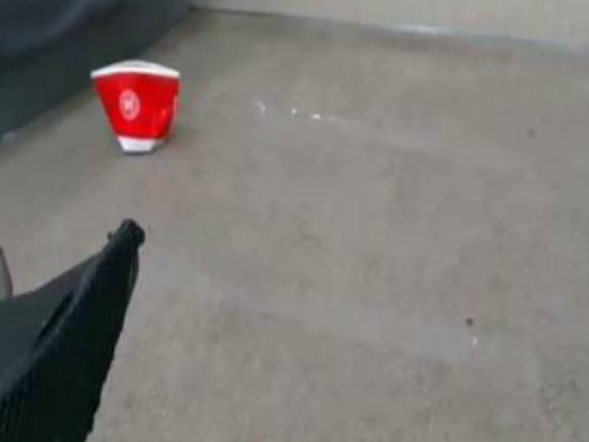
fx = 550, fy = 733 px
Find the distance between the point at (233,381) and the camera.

59.1cm

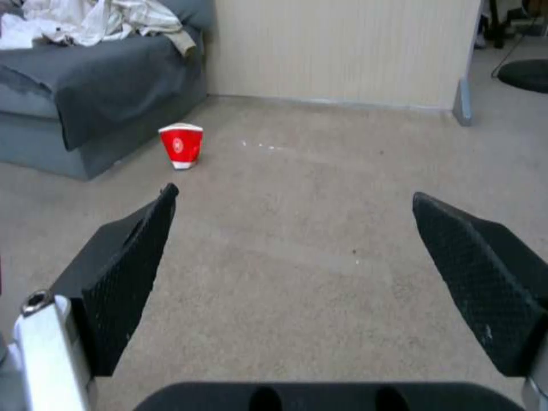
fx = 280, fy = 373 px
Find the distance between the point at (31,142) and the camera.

95.9cm

